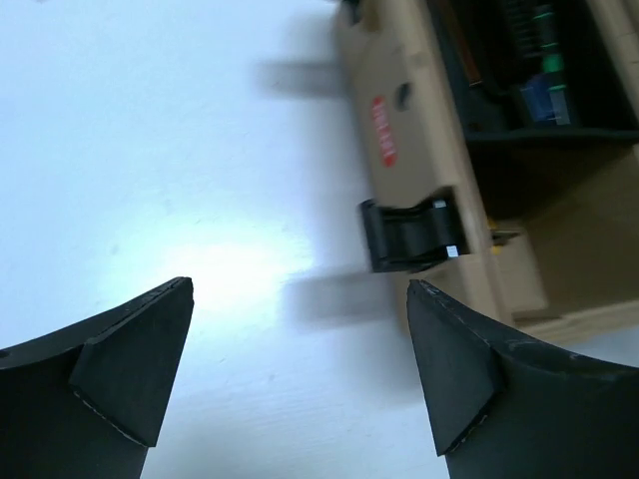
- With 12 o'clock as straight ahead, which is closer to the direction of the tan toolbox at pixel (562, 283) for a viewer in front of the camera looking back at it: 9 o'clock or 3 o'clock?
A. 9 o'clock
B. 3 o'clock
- A. 9 o'clock
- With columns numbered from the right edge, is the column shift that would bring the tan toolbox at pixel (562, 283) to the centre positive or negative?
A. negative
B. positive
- B. positive
